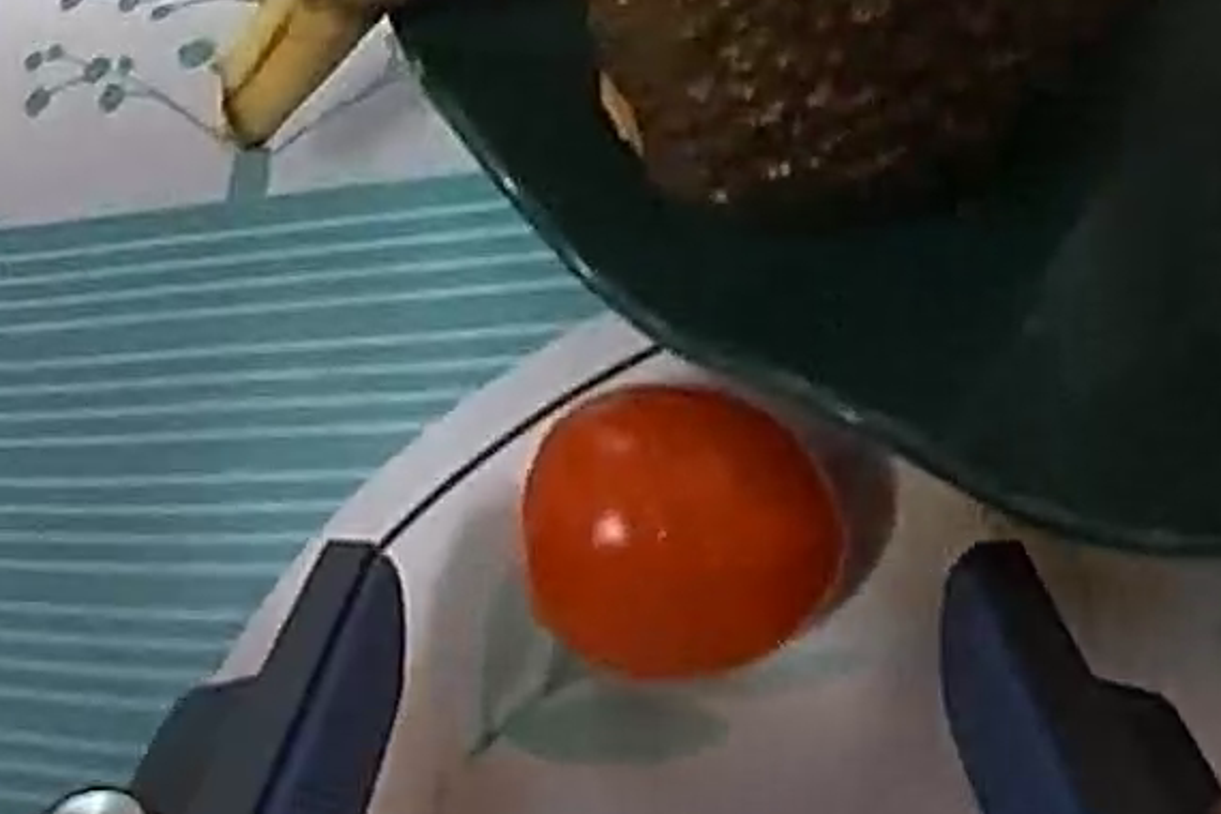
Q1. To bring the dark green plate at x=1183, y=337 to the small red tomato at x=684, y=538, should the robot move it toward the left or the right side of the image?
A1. Left

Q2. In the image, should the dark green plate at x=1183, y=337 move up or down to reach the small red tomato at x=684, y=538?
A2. Down

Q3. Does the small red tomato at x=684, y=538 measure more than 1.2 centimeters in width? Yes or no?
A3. Yes

